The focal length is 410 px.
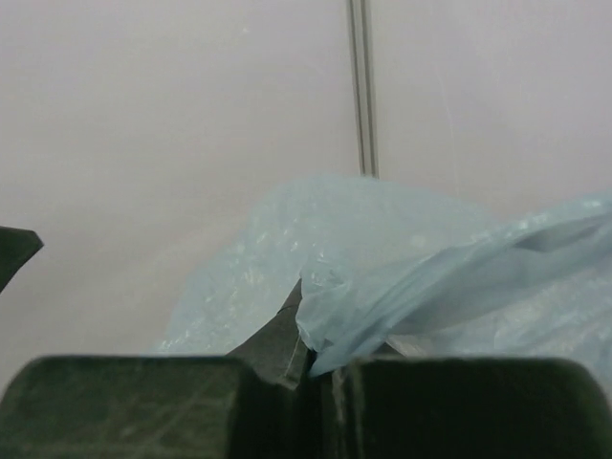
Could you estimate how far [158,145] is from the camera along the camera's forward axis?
65.2 centimetres

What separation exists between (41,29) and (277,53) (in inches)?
13.12

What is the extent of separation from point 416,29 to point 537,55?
21.3 cm

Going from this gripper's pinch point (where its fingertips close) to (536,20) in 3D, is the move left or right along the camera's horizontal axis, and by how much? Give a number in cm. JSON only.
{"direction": "right", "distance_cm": 28.5}

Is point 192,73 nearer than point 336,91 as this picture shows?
Yes

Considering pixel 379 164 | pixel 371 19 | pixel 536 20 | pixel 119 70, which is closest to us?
pixel 536 20

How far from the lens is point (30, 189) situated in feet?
1.909

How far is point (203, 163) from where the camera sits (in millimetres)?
704

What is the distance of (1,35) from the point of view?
50.2cm

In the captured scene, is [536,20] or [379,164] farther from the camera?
[379,164]

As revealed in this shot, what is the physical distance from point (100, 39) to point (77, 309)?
419 millimetres

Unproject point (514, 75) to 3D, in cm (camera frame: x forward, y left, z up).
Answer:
(55.2, -28.5, 21.0)

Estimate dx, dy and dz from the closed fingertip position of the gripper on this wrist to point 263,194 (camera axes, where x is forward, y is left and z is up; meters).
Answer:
(0.645, 0.084, 0.086)

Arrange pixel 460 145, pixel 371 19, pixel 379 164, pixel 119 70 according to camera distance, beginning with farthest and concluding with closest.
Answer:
pixel 379 164
pixel 371 19
pixel 460 145
pixel 119 70

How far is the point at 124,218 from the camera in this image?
0.670m

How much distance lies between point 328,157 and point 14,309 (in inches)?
23.37

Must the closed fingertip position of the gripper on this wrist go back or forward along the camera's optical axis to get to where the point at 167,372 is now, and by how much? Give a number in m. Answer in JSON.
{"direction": "back", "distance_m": 0.116}

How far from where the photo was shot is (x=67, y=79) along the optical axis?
0.554 metres

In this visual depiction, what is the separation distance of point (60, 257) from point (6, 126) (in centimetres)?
20.3

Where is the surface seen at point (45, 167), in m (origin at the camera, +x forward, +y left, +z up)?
(0.581, 0.361, 0.085)

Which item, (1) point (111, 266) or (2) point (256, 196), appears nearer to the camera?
(1) point (111, 266)

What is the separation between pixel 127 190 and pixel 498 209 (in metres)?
0.593

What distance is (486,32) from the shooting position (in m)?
0.565

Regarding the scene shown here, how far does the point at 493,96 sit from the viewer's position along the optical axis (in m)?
0.591

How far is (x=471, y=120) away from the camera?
639 millimetres

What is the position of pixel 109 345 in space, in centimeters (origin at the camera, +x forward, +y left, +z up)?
(74.8, 35.2, -20.9)

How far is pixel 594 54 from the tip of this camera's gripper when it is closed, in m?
0.505
